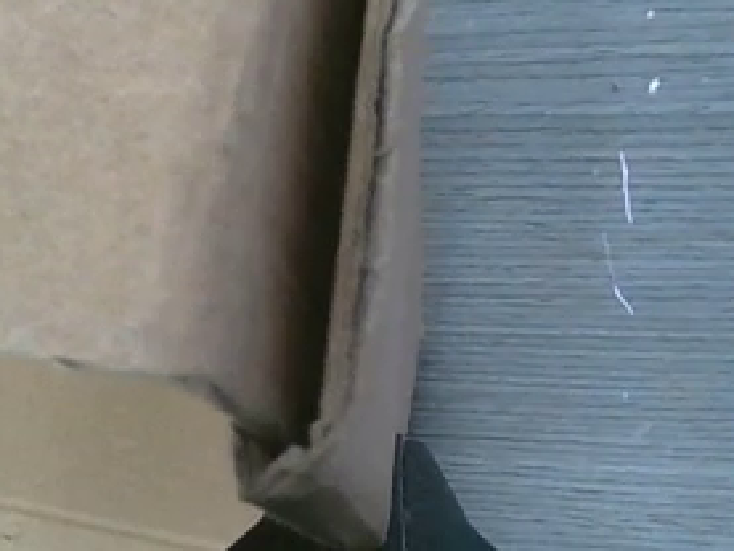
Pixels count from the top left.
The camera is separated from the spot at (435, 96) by 10.1 inches.
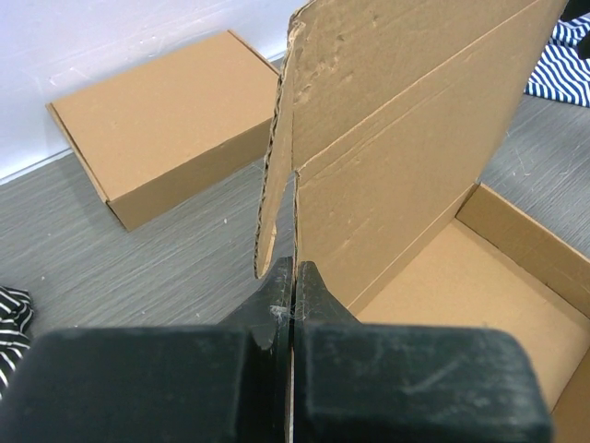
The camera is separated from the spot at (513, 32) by 8.4 inches.
